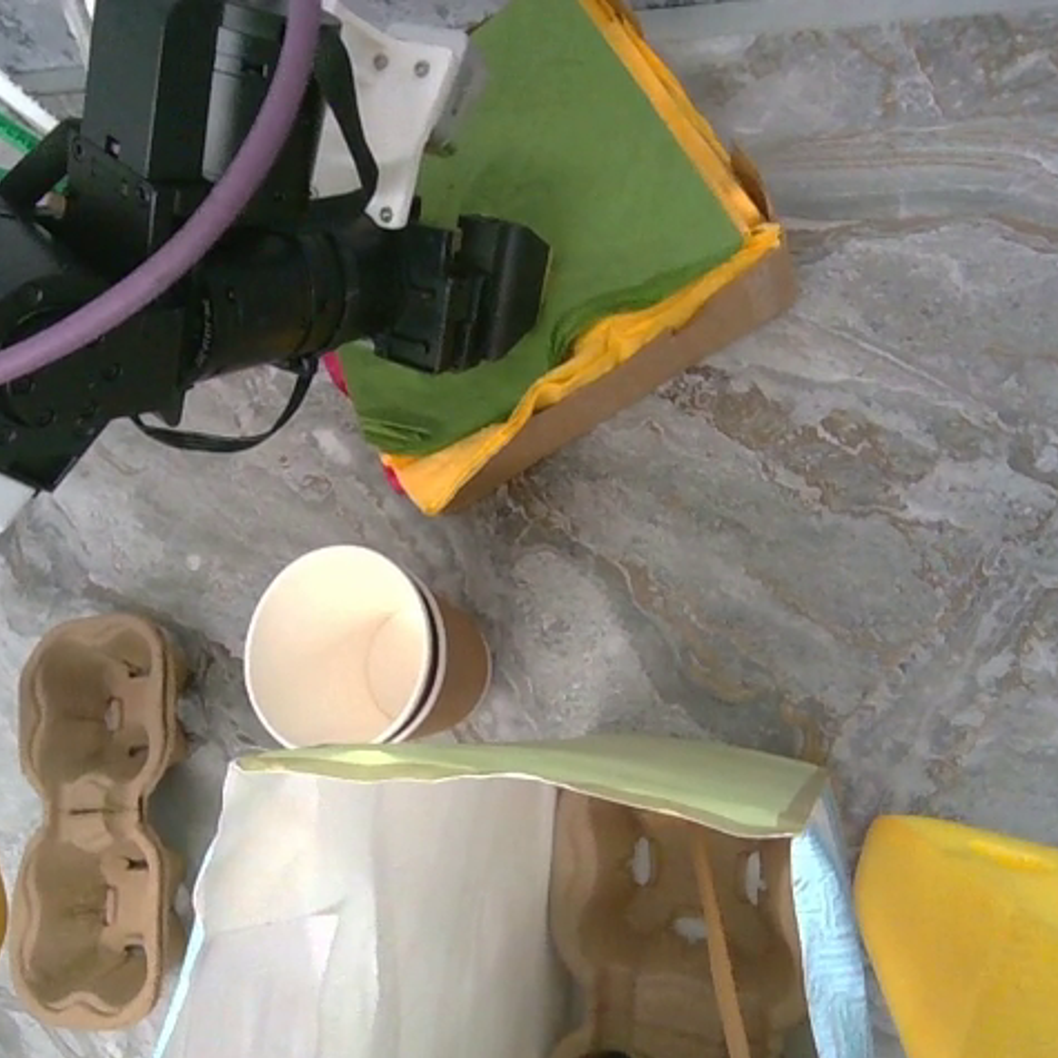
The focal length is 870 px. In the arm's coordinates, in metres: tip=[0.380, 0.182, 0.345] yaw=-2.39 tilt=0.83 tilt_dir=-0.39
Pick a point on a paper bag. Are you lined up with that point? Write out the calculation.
Paper bag: pixel (390, 912)
Spot straight below the gripper: (744, 809)
Offset right in the picture: about -0.079 m
Offset up in the picture: about -0.023 m
Picture right, in the arm's axes = (cos(yaw), sin(yaw)) = (cos(-2.39), sin(-2.39)) = (-0.731, -0.683)
Picture up, in the arm's axes = (-sin(yaw), cos(yaw)) = (0.683, -0.731)
Move = offset right * picture right + offset up * picture up = -0.079 * (-0.731, -0.683) + (-0.023) * (0.683, -0.731) = (0.042, 0.071) m
New position = tip + move = (0.380, 0.182) + (0.042, 0.071) = (0.422, 0.253) m
Distance to move = sqrt(0.042^2 + 0.071^2) = 0.082 m
Lined up (within 0.02 m)? 0.082 >= 0.02, so no
